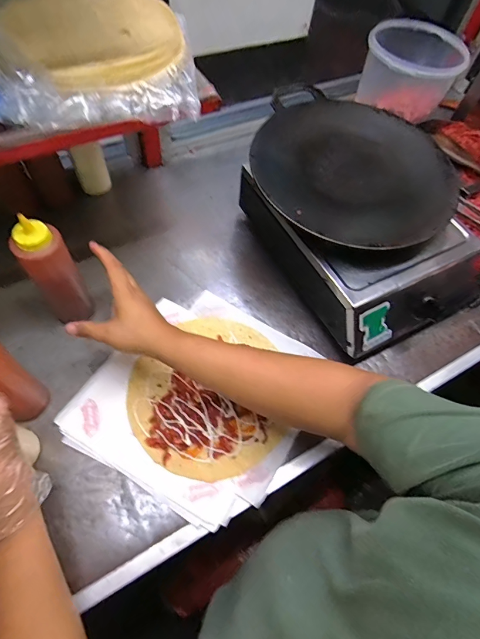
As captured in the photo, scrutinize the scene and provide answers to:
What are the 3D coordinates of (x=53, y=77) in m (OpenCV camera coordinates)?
(-0.206, -0.267, 0.410)

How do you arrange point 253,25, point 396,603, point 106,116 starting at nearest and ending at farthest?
1. point 396,603
2. point 106,116
3. point 253,25

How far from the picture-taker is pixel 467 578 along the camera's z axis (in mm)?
214

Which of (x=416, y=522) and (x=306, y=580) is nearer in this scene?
(x=416, y=522)

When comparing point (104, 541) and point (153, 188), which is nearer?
point (104, 541)

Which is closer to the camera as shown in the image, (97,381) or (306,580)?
(306,580)

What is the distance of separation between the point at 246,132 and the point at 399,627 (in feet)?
2.95

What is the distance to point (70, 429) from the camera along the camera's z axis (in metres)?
0.52

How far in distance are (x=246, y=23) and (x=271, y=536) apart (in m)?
0.85

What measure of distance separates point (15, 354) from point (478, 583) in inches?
24.35

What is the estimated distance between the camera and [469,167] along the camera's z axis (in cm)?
82.3

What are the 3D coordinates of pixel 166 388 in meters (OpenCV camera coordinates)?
(-0.110, 0.103, 0.556)

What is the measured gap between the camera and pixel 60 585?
15.28 inches

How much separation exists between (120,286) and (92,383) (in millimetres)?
179

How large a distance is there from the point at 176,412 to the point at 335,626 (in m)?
0.33

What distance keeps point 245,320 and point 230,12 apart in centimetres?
54.4

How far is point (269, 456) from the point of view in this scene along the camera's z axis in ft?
1.70

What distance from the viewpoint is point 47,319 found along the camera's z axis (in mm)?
615

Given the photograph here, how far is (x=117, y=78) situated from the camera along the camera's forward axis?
0.42 meters

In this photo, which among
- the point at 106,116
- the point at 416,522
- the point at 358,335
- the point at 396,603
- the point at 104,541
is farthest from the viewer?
the point at 358,335

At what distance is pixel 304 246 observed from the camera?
1.936ft

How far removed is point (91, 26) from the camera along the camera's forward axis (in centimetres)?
46.6

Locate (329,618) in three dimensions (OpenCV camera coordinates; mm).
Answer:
(64, 215, 267)
